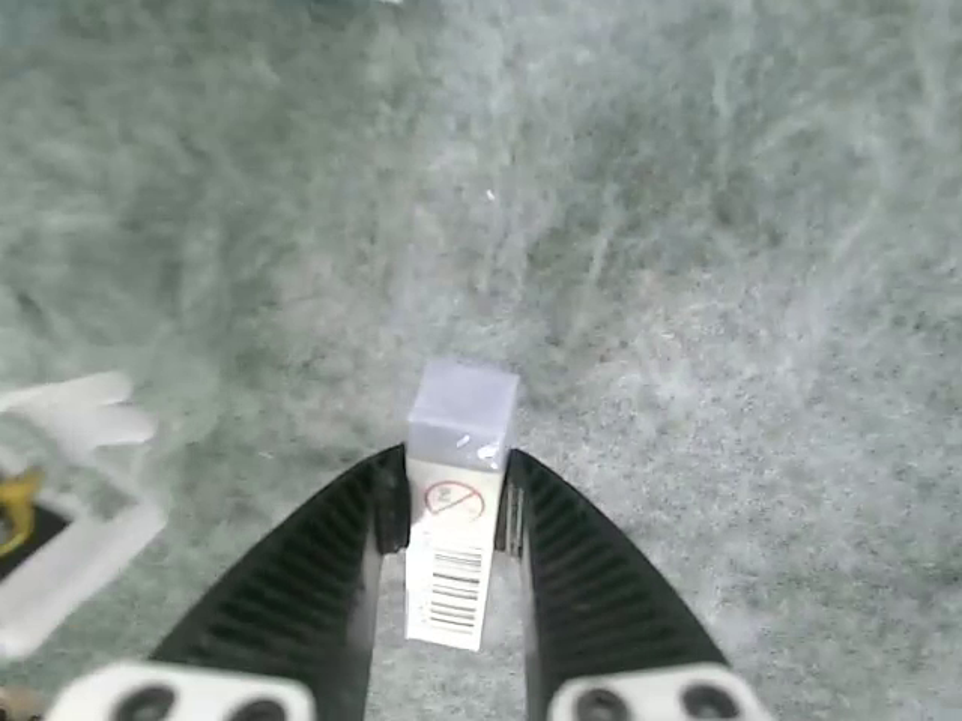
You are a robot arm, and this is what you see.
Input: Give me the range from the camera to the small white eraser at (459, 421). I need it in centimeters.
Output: Around 11.9 cm.
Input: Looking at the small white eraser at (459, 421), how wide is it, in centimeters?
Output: About 1.7 cm, judging by the image.
